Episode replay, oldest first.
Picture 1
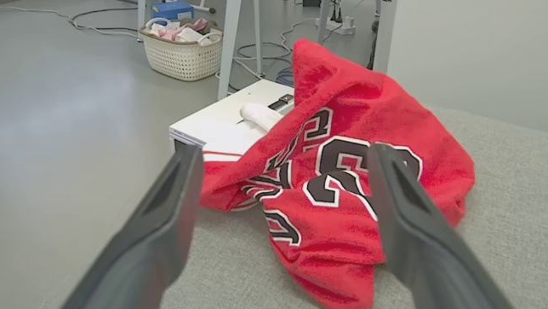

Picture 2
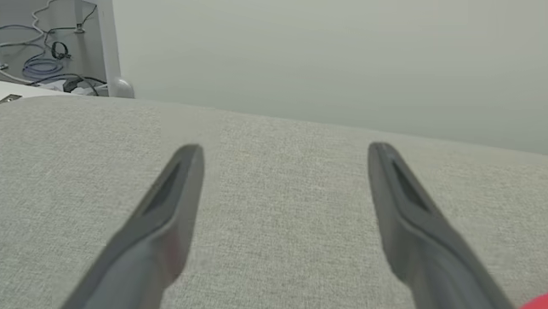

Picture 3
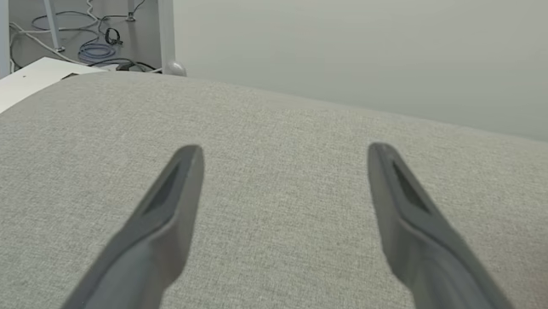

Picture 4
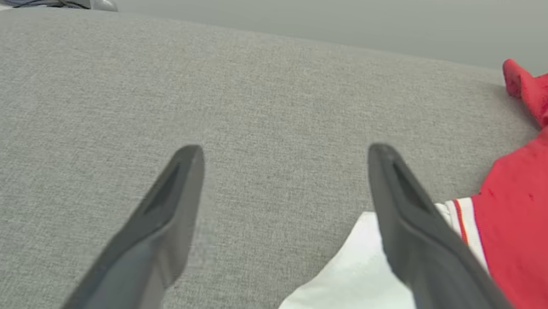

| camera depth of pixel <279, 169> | 0.3 meters |
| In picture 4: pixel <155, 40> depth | 0.4 meters |
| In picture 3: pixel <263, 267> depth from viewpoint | 0.3 meters |
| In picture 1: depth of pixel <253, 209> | 0.4 meters |
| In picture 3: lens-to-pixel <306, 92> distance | 0.7 meters |
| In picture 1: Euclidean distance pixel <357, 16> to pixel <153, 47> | 1.3 meters |
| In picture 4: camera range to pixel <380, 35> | 0.6 meters |
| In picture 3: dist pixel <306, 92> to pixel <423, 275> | 0.7 meters |
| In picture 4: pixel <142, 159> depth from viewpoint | 0.3 meters |
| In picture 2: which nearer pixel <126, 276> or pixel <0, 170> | pixel <126, 276> |
